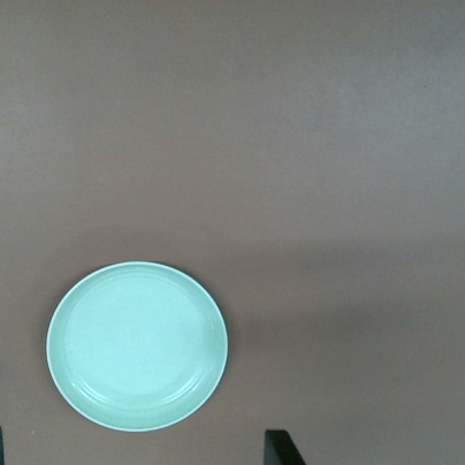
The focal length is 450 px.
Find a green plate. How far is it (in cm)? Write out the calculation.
Position in the image: (138, 345)
Edge pixels: (56, 386), (217, 306)
Span in pixels = √((217 - 56)² + (386 - 306)²) = 180 px
Actual span ≈ 19.7 cm
Distance = focal length × actual span / span in pixels = 450 × 19.7 / 180 = 49.2 cm
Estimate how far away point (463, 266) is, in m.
0.513
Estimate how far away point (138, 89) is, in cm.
45.3
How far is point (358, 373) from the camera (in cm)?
53.4
